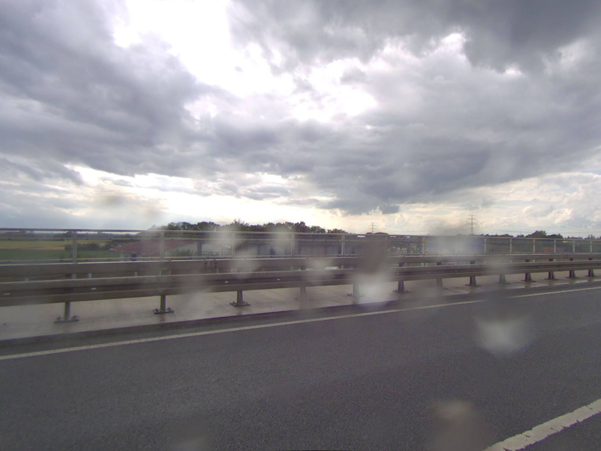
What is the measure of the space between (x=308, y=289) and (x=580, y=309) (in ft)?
17.9

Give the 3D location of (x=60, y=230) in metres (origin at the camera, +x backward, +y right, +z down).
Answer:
(-8.33, -5.21, 0.10)

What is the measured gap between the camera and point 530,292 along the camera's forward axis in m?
8.83

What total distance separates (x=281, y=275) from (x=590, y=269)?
13941mm

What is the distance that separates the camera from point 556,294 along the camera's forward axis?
8567 millimetres

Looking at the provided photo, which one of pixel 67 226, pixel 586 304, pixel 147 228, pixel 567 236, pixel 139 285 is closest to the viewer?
pixel 139 285

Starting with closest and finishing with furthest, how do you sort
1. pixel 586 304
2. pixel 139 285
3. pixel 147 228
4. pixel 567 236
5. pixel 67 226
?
pixel 139 285 → pixel 586 304 → pixel 67 226 → pixel 147 228 → pixel 567 236

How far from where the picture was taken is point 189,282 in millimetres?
6218

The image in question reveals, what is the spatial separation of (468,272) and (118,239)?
883cm

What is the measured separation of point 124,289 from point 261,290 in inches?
121

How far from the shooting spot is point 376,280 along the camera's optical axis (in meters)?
9.74

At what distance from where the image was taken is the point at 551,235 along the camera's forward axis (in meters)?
17.8

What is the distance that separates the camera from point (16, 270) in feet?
17.6

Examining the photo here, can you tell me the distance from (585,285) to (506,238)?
19.6ft

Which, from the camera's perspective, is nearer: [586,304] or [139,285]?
[139,285]

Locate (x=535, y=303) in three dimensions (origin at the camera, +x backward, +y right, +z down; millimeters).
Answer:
(-7481, 4915, 1559)

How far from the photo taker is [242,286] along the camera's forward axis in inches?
261

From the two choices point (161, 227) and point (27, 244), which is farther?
point (161, 227)

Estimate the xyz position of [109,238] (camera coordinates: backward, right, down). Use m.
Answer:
(-8.84, -4.43, 0.29)

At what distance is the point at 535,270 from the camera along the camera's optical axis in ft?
43.8

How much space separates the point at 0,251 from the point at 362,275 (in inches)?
296

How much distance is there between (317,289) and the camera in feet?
26.4
